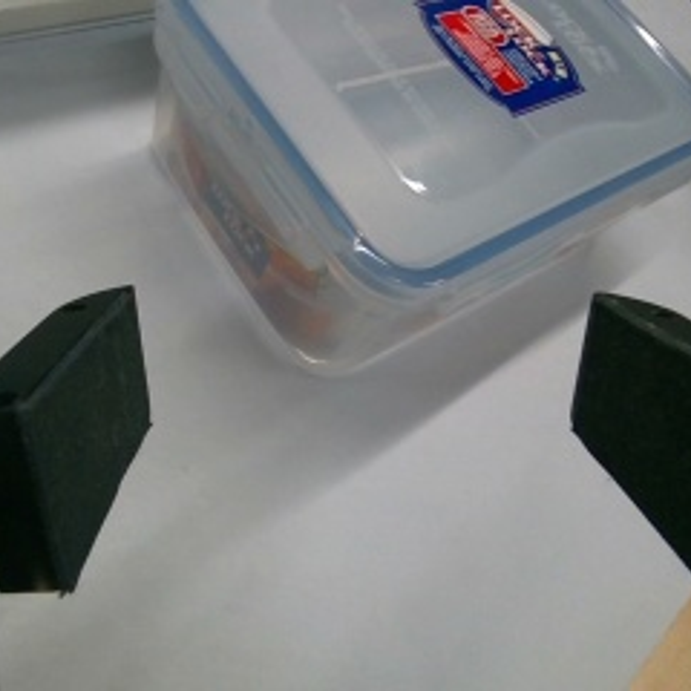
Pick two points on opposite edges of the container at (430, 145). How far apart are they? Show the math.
Actual span ≈ 17.6 cm
Edge pixels: (174, 187), (680, 187)
Span in the image = 680 − 174 = 506 px
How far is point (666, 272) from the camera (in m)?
0.30
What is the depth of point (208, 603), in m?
0.16
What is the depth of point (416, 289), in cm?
14.9
